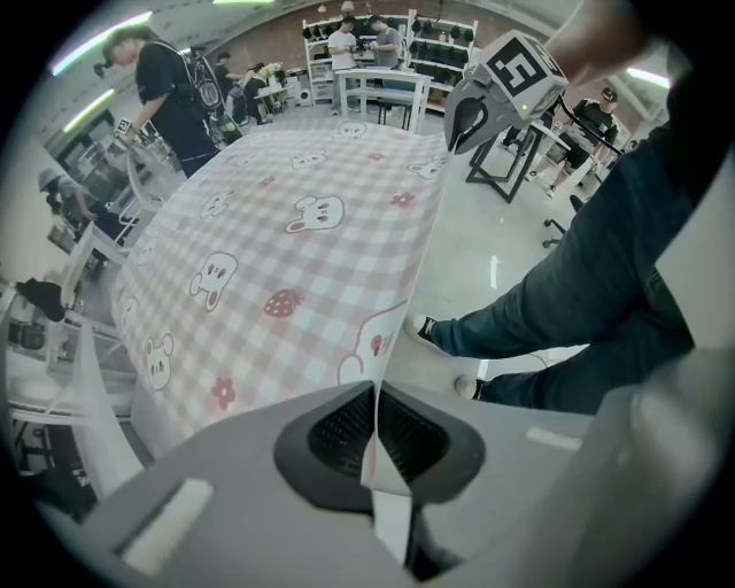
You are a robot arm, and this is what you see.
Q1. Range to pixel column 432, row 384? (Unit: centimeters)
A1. 74.0

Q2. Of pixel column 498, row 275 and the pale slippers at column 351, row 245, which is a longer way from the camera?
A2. not in view

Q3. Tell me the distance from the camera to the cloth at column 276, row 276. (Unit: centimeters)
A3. 19.3

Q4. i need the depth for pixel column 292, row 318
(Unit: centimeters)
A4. 17.5

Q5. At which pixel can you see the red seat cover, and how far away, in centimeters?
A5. red seat cover not visible

